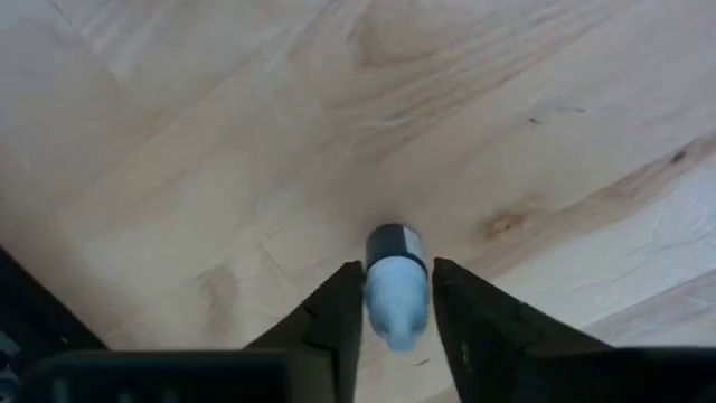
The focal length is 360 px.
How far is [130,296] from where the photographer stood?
140 millimetres

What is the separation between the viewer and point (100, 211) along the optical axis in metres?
0.13

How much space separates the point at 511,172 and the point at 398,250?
0.04 m

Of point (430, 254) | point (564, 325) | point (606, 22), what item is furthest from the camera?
point (430, 254)

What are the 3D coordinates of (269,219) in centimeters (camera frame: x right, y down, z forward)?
(-3.2, 0.5, 12.6)

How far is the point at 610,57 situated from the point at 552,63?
0.054 ft

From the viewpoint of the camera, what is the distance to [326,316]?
0.07 metres

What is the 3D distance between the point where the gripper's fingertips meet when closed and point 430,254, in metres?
0.02

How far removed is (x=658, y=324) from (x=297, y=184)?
143 millimetres

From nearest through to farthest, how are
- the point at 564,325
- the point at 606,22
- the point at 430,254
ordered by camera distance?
the point at 564,325, the point at 606,22, the point at 430,254

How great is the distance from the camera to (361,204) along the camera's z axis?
0.12 meters

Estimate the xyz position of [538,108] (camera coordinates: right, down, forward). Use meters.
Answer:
(0.054, -0.029, 0.109)

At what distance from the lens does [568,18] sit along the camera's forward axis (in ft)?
0.33

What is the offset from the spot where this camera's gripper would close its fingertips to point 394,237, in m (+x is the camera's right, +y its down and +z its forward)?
(0.000, -0.009, 0.004)

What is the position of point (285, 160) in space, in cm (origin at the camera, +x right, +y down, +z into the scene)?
(-2.5, -1.4, 11.8)

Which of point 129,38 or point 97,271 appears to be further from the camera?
point 97,271

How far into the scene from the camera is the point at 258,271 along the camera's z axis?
13.4 centimetres

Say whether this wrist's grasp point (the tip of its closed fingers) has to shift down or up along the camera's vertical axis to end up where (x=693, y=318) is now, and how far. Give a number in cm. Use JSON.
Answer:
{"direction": "down", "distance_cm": 2.3}

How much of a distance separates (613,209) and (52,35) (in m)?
0.18

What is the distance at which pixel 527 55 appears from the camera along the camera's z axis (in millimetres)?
104

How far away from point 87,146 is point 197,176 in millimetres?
37

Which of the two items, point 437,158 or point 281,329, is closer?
point 281,329

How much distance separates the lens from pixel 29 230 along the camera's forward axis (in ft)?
0.43

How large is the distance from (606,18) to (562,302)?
9.4 centimetres

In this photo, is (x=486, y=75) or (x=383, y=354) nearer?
(x=486, y=75)

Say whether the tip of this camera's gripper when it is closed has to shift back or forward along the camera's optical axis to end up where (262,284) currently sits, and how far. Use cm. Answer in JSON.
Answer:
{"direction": "forward", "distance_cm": 2.6}

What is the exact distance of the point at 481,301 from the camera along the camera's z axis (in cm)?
7.5
